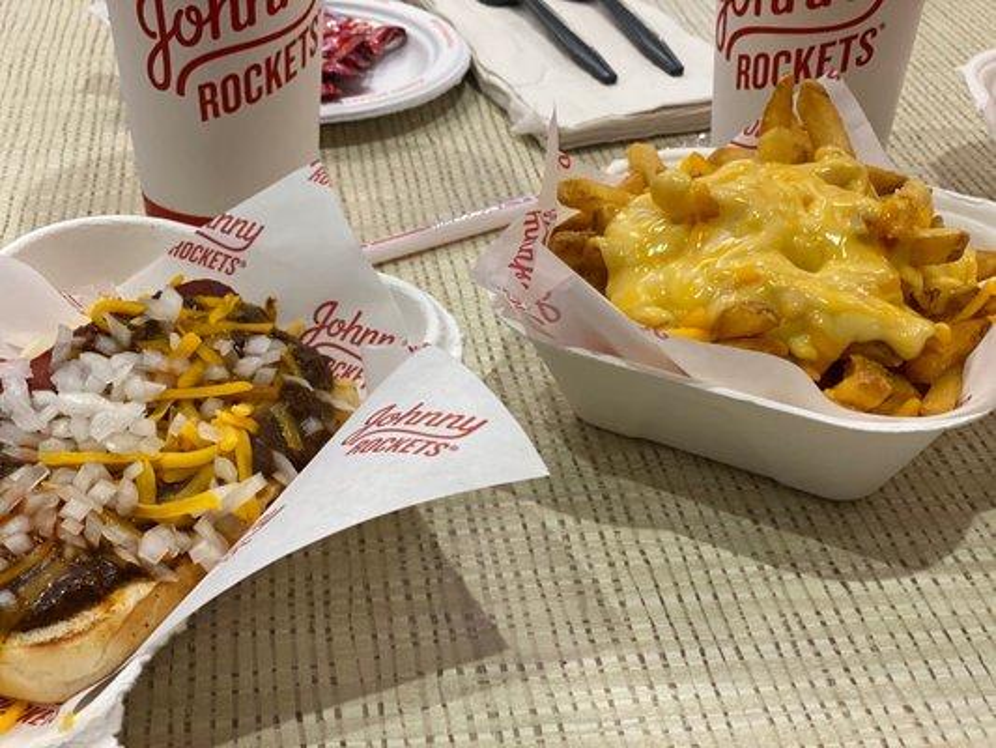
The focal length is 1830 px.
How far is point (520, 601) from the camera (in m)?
0.595
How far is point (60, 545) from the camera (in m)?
0.549
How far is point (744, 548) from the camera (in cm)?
61.7
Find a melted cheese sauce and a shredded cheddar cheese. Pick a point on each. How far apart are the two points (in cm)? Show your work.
Melted cheese sauce: pixel (767, 258), depth ≈ 61.1 cm
Shredded cheddar cheese: pixel (206, 391), depth ≈ 59.2 cm
Offset in the image plane ≈ 18.9 cm
Depth offset = 61.1 - 59.2 = 1.9 cm
Straight-line distance = √(offset in the image plane² + depth offset²) = √(18.9² + 1.9²) = 19.0 cm
